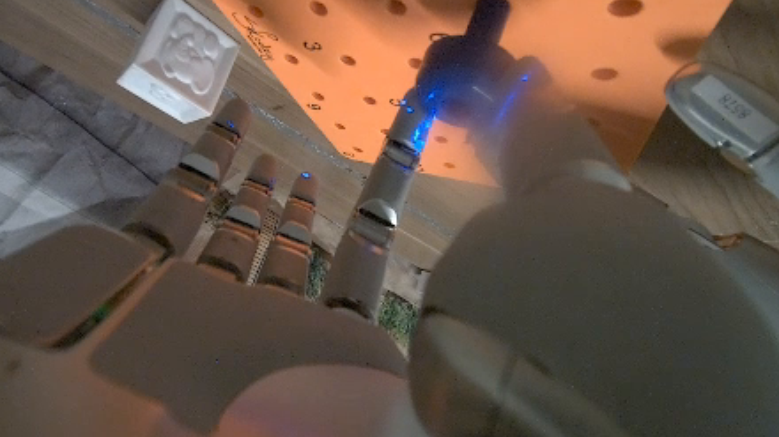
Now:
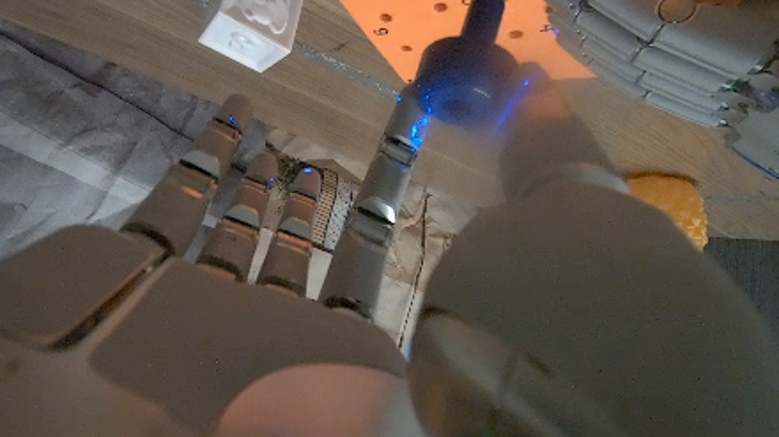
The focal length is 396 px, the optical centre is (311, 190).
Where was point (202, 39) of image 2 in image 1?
[121, 82]
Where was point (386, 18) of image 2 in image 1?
[319, 97]
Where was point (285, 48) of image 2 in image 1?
[205, 110]
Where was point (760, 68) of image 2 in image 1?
hidden
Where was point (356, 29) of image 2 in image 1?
[291, 98]
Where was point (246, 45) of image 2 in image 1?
[167, 97]
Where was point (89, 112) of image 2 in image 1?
[12, 115]
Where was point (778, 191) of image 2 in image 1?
hidden
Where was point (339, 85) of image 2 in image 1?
[279, 139]
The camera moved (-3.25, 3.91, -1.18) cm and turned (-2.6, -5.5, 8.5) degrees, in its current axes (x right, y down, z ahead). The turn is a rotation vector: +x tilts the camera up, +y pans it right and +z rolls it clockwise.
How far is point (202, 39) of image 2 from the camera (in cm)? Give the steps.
In image 1: (121, 82)
Lens distortion: small, but non-square pixels can throw off triangulation
Estimated depth ≈ 28.3 cm
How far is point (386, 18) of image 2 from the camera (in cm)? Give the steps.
In image 1: (319, 97)
Lens distortion: small, but non-square pixels can throw off triangulation
Estimated depth ≈ 28.4 cm
